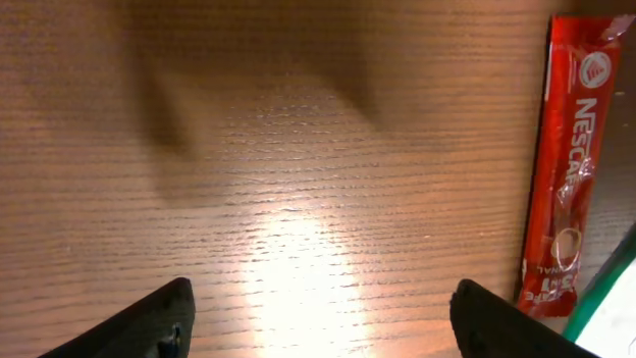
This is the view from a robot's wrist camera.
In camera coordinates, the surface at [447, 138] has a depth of 15.1 centimeters.
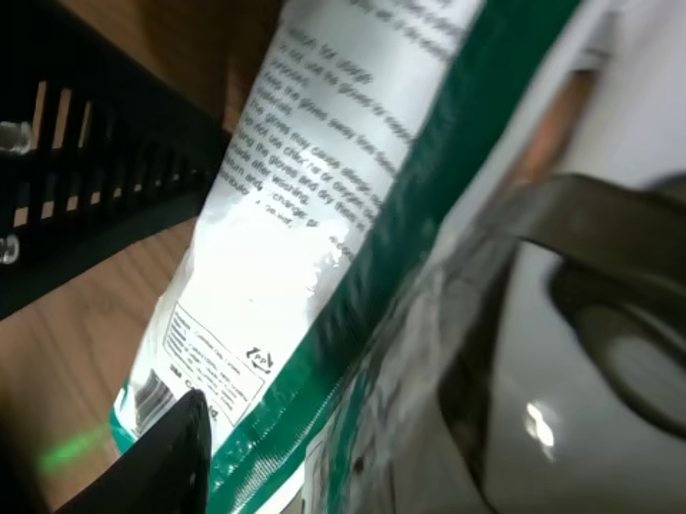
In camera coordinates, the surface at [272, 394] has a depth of 13.6 centimeters.
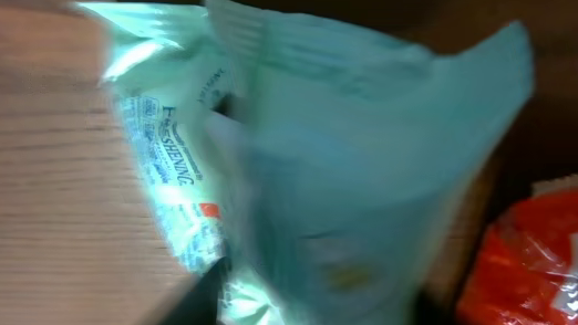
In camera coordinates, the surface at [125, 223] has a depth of 12.2 centimeters.
